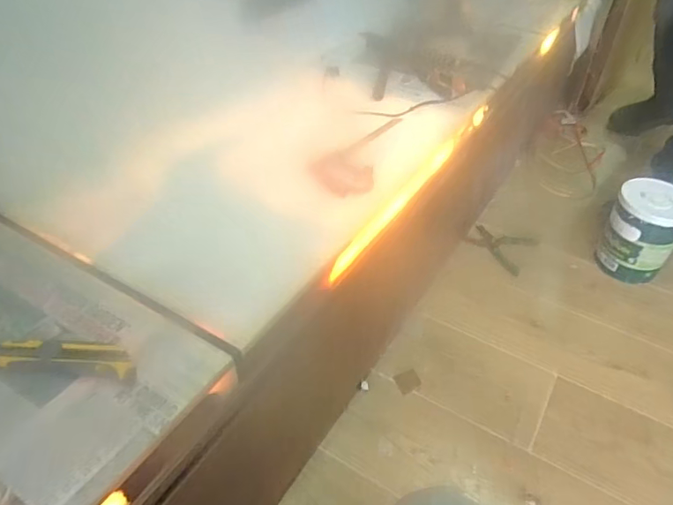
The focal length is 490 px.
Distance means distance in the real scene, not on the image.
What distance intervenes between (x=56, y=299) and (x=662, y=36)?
1.98 m

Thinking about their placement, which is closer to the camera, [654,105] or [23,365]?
[23,365]

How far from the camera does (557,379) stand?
1.05m

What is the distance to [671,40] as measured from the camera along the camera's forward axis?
5.360ft

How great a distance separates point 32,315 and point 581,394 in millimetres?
999

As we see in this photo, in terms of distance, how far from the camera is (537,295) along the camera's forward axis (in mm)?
1236

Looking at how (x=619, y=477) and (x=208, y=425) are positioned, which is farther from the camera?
(x=619, y=477)

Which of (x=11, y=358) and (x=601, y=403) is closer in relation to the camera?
(x=11, y=358)

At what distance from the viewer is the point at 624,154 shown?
69.74 inches

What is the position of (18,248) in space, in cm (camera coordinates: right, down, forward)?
(-40.8, -0.5, 66.9)

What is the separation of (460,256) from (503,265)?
0.12m

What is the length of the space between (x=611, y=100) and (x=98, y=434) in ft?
7.18

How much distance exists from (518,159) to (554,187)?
0.508 feet

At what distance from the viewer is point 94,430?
473 mm

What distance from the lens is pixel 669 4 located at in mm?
1582

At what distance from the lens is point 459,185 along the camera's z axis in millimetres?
1203

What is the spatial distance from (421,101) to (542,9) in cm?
84.2

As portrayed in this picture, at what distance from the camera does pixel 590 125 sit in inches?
76.96

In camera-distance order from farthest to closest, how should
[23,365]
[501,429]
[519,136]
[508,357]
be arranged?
[519,136]
[508,357]
[501,429]
[23,365]

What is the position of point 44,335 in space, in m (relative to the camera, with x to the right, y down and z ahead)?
(-0.310, 0.088, 0.552)

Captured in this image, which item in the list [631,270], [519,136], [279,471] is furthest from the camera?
[519,136]

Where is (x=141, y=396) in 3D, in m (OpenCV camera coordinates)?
(-0.190, 0.142, 0.502)

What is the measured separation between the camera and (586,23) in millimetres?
1684
